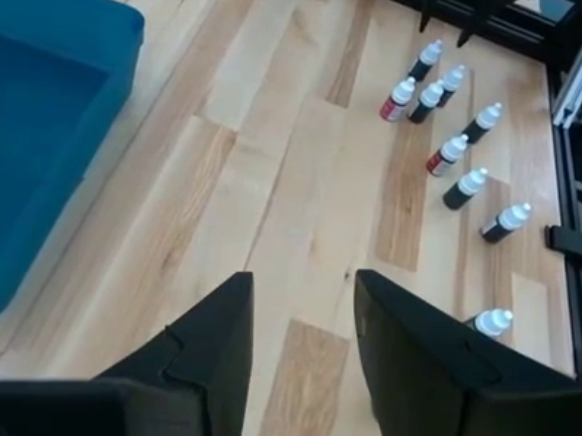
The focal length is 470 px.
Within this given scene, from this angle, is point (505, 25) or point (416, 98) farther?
point (505, 25)

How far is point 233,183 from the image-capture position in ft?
1.261

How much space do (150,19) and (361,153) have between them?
24.6 centimetres

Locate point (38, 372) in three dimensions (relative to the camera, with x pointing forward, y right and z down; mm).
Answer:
(275, -152, 93)

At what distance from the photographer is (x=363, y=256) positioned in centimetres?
38.4

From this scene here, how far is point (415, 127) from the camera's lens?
1.584 ft

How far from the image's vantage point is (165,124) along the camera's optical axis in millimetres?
395

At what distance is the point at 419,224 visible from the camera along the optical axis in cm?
41.8

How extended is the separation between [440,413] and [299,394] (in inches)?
10.42

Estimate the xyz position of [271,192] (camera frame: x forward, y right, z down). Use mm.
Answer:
(391, -17, -21)

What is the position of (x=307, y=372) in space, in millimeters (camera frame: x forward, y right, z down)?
(323, 11, 106)

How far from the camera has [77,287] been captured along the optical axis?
1.008ft

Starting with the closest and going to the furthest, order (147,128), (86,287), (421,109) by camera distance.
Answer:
1. (86,287)
2. (147,128)
3. (421,109)

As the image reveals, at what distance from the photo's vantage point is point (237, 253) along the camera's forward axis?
1.162 ft

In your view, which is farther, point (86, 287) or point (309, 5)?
point (309, 5)

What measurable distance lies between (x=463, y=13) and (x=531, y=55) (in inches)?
4.17

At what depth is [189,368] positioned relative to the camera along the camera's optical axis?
6.3cm

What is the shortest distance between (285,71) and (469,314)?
28.1 cm

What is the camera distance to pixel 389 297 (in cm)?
9.0

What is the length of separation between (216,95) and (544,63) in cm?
44.1

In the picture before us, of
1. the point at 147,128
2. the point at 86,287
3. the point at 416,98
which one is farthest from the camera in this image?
the point at 416,98

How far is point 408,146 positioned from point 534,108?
199mm
